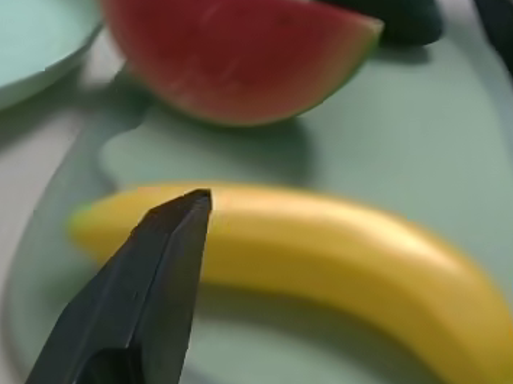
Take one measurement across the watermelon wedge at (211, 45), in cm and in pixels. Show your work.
Actual span ≈ 10.0 cm
Opposite edges: (103, 12), (341, 85)
Span in the image = sqrt((341 - 103)^2 + (85 - 12)^2) = 249 px
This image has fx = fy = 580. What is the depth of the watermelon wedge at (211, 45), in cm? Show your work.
Depth = focal length * actual span / span in the image = 580 * 10.0 / 249 = 23.3 cm
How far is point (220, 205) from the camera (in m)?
0.184
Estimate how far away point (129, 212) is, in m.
0.170
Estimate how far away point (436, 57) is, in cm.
36.7
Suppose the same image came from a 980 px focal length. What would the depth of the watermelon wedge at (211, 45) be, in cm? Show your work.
Depth = focal length * actual span / span in the image = 980 * 10.0 / 249 = 39.4 cm
